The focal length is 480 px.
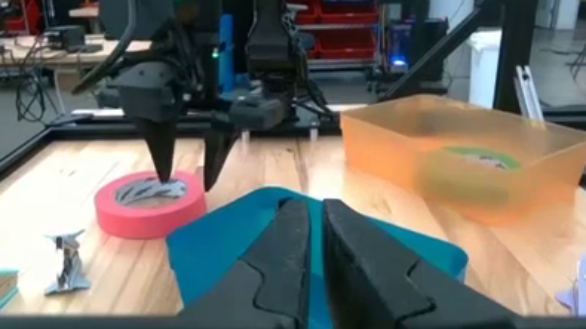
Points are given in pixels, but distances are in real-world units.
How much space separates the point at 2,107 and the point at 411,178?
422.8cm

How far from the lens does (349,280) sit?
82mm

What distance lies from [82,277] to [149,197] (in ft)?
0.37

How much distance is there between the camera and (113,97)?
0.45m

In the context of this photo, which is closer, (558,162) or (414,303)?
(414,303)

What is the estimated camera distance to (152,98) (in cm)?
39.0

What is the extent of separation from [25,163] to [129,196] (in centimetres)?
25.5

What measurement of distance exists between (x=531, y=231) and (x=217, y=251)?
31.9 cm

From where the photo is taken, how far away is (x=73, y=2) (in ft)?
14.00

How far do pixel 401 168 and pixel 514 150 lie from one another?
16.2cm

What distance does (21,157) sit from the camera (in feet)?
2.17

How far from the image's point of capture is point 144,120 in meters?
0.46

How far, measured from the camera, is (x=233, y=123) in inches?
16.79

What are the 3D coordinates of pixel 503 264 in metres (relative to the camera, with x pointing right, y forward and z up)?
(0.187, 0.438, -0.089)

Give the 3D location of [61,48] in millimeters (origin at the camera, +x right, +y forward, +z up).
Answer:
(-1006, 2017, 505)

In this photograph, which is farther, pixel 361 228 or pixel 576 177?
pixel 576 177

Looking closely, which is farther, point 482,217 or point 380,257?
point 482,217

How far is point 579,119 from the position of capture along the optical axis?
788 mm

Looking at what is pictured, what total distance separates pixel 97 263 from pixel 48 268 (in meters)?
0.04

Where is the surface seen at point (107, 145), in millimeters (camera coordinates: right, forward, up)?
(-285, 724, 29)

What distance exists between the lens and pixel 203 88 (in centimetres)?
43.6

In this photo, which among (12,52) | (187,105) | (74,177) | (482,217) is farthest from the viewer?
(12,52)

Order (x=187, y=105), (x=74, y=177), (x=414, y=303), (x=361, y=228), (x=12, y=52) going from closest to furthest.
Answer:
(x=414, y=303)
(x=361, y=228)
(x=187, y=105)
(x=74, y=177)
(x=12, y=52)
